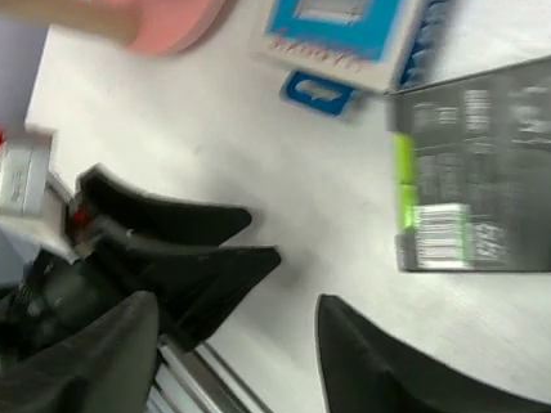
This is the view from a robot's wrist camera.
**As seen in the photo, which lies farther from the camera: the surface at (368, 115) or the surface at (384, 405)?**
the surface at (368, 115)

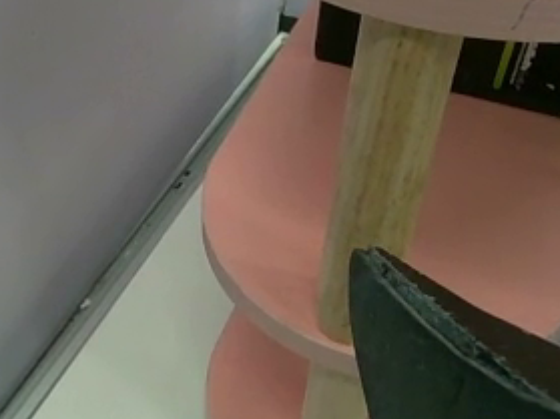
**As seen in the photo, which lies farther from the camera: the surface at (526, 403) or the surface at (145, 189)?**
the surface at (145, 189)

